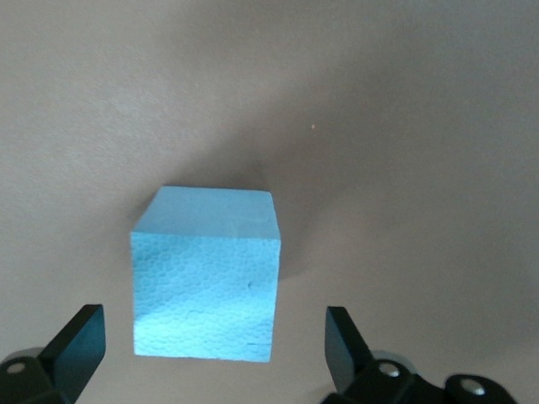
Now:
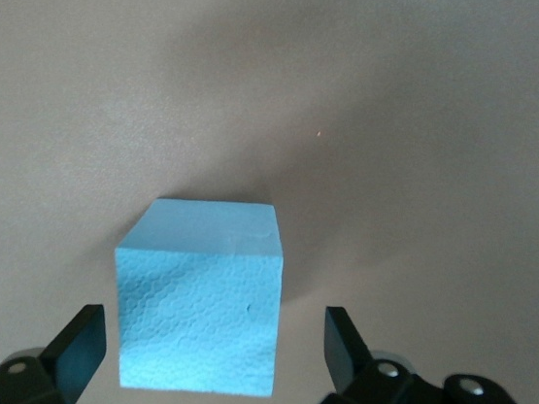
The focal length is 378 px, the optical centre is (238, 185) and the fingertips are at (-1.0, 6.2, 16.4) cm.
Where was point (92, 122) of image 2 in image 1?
[102, 115]
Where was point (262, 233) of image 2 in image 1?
[261, 218]
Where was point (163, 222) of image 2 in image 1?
[171, 208]
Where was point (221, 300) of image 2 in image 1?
[225, 277]
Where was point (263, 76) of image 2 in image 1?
[261, 71]
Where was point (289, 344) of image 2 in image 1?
[285, 317]
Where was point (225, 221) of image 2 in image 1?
[227, 207]
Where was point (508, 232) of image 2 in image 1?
[483, 216]
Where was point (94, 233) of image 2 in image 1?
[104, 218]
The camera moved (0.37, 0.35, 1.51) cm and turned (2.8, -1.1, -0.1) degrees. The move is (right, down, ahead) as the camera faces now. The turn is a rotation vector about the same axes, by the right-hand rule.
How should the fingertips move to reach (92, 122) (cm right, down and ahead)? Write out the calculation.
Match in image 1: (102, 115)
Lens distortion: small
With the camera's turn undone = (102, 115) rotated by (-2.8, 1.1, 0.1) degrees = (111, 134)
Shift in x = 111 - 92 = 19 px
Pixels from centre = 111 - 238 = -127 px
Depth = (focal length × move right - pixels from centre × move ahead) / shift = (378 × 0.37 - (-127) × 1.51) / 19 = (139.86 - (-191.77)) / 19 = 331.63 / 19 = 17.5 cm
Right of the camera = (x - centre x) × depth / focal length = (92 - 238) × 17.5 / 378 = -6.8 cm
Down from the camera = (y - centre y) × depth / focal length = (122 - 185) × 17.5 / 378 = -2.9 cm
From the fingertips = (right, down, depth) - fingertips = (-6.8, -2.9, 17.5) - (-1.0, 6.2, 16.4) = (-5.8, -9.1, 1.1) cm
Between the fingers? no
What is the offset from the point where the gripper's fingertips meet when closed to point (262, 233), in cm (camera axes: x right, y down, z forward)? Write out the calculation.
Match in image 1: (261, 218)
Lens distortion: small
With the camera's turn undone = (261, 218) rotated by (-2.8, 1.1, 0.1) degrees = (268, 237)
Shift in x = 268 - 262 = 6 px, too small to triangulate
Depth ≈ 15.0 cm
Right of the camera = (x - centre x) × depth / focal length = (262 - 238) × 15.0 / 378 = 1.0 cm
Down from the camera = (y - centre y) × depth / focal length = (233 - 185) × 15.0 / 378 = 1.9 cm
From the fingertips = (right, down, depth) - fingertips = (1.0, 1.9, 15.0) - (-1.0, 6.2, 16.4) = (2.0, -4.3, -1.4) cm
Between the fingers? no
